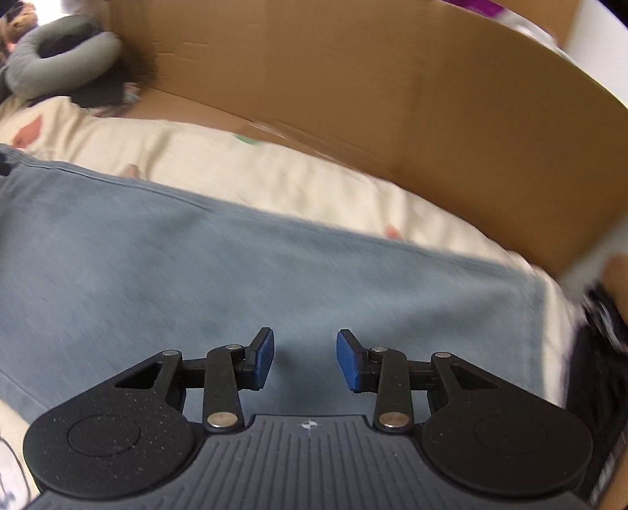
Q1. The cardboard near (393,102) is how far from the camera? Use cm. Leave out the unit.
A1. 24.4

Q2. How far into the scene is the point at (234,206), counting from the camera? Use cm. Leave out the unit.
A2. 24.9

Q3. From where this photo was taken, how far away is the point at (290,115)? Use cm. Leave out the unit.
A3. 32.6

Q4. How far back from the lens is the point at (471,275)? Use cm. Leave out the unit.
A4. 22.7

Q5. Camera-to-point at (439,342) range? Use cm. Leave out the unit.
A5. 19.8

